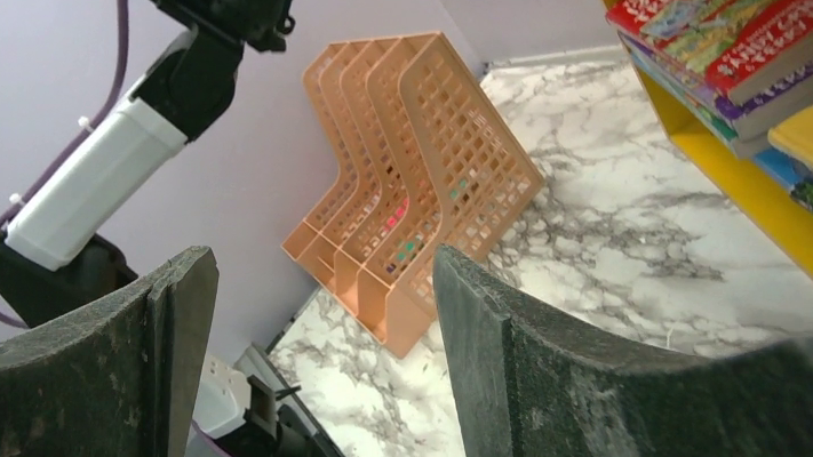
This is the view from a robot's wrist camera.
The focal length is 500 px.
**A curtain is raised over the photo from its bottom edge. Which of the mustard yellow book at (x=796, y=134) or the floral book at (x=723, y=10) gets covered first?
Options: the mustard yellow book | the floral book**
the mustard yellow book

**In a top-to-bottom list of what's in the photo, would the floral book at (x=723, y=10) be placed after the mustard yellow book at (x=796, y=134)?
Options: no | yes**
no

